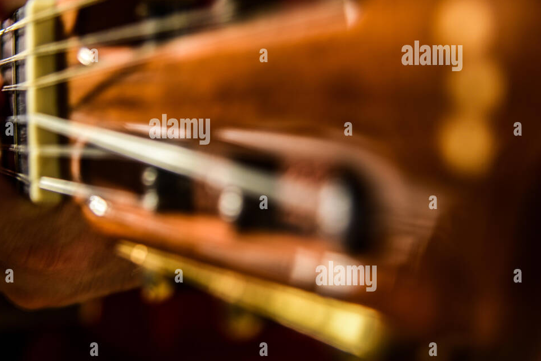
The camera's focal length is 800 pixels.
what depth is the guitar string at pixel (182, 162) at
Approx. 18 centimetres

